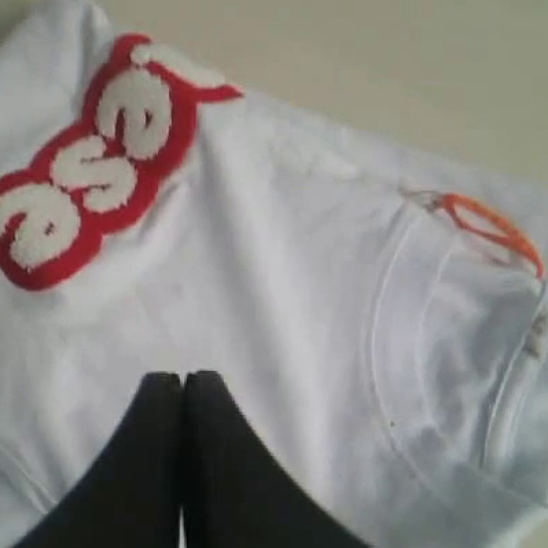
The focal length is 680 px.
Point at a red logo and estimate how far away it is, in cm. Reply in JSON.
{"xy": [40, 220], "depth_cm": 31.7}
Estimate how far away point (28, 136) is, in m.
0.347
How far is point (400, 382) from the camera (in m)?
0.285
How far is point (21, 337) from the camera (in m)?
0.305
